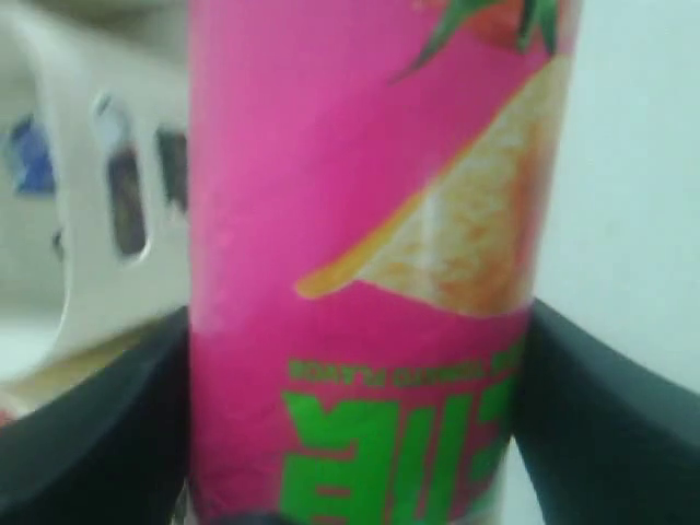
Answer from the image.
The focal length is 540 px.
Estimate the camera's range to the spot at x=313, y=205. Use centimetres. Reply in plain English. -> Along the camera's viewing axis, the spot at x=313, y=205 is 7.4 centimetres out.
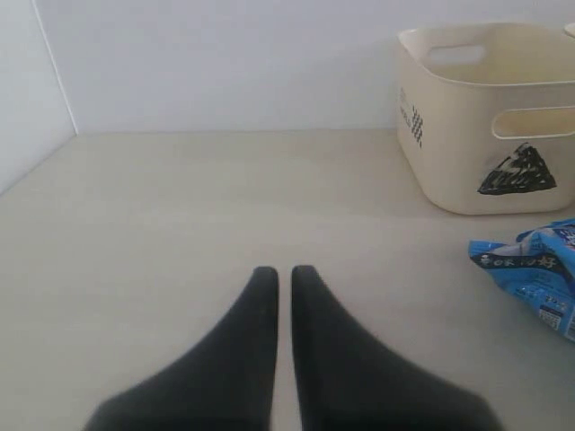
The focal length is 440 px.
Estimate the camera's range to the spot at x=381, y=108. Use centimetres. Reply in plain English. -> Along the camera's viewing axis, the spot at x=381, y=108 is 64.2 centimetres out.
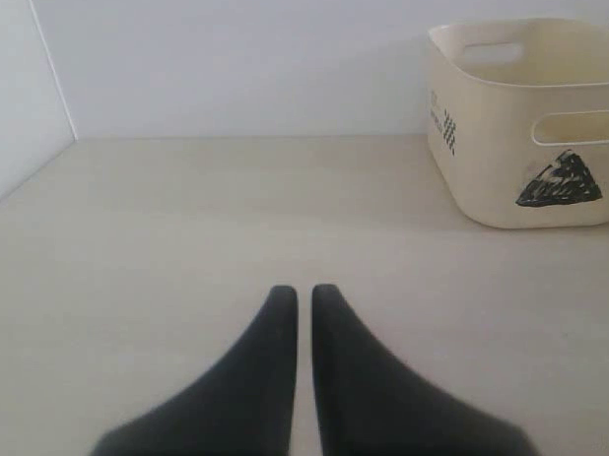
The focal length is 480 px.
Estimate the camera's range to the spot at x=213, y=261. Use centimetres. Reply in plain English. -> Along the camera's viewing axis, the spot at x=213, y=261 is 44.1 centimetres out.
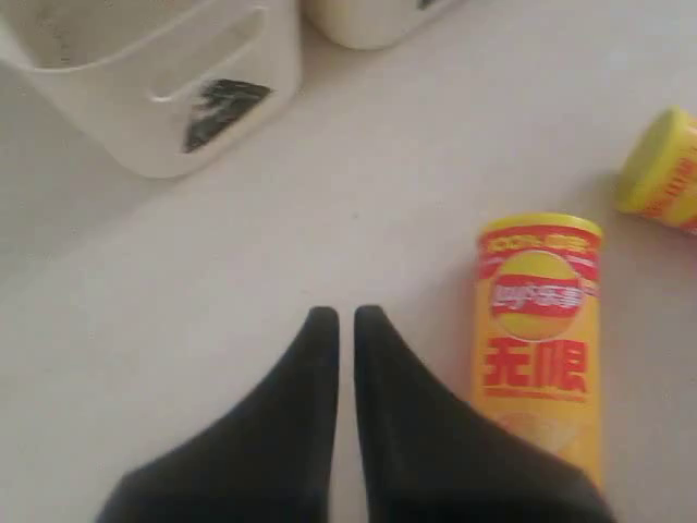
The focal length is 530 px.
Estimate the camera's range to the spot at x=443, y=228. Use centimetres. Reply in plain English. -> Along the camera's viewing axis, the spot at x=443, y=228 is 37.4 centimetres out.
